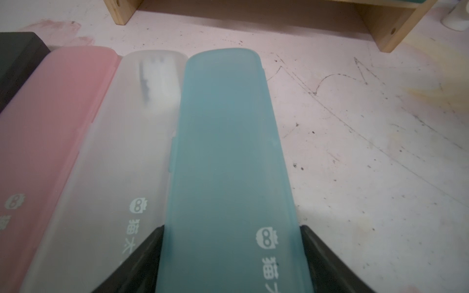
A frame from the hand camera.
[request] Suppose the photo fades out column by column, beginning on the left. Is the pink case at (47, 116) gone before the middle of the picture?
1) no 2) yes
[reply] 2) yes
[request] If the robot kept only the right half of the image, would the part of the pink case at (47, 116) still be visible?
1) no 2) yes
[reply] 1) no
